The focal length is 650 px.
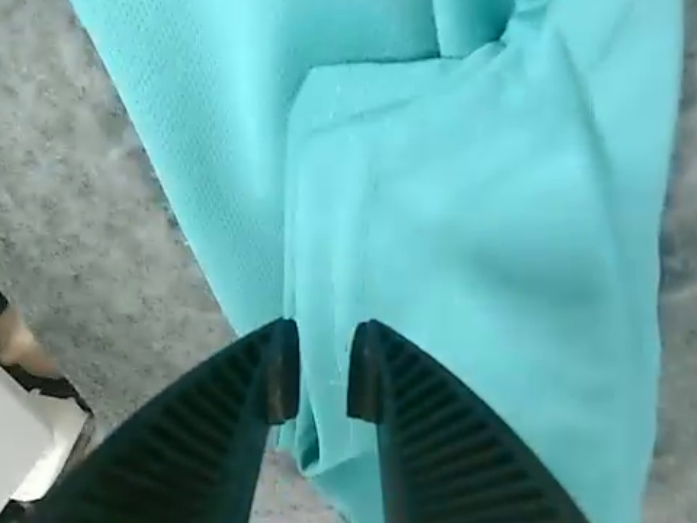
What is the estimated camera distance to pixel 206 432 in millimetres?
99

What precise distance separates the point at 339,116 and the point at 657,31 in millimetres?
69

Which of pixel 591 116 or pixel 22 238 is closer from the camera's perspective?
pixel 591 116

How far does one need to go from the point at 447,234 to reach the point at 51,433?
16.8 cm

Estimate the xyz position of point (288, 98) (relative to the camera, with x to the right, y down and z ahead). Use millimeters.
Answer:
(-15, -40, 159)

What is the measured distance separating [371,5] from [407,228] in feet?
0.171

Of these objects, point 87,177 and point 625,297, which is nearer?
point 625,297

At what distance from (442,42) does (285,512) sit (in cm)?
19.3

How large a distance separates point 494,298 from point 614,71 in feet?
0.194

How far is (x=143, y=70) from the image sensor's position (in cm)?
16.5

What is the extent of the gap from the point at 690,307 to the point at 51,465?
0.218 metres

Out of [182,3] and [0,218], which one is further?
[0,218]

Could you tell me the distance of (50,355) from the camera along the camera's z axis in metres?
0.235

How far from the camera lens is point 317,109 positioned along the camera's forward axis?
0.506 feet

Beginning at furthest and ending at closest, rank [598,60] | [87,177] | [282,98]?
1. [87,177]
2. [282,98]
3. [598,60]

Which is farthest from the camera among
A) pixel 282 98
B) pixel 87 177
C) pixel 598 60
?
pixel 87 177

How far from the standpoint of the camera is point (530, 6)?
136mm

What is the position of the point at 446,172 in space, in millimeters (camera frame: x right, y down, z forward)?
(22, -20, 149)

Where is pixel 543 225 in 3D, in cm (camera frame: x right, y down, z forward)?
(4.5, -0.8, 15.0)

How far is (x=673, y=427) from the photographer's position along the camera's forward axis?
193 millimetres

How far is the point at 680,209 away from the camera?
154 millimetres

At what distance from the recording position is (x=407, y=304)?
171mm

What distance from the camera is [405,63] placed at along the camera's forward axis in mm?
149
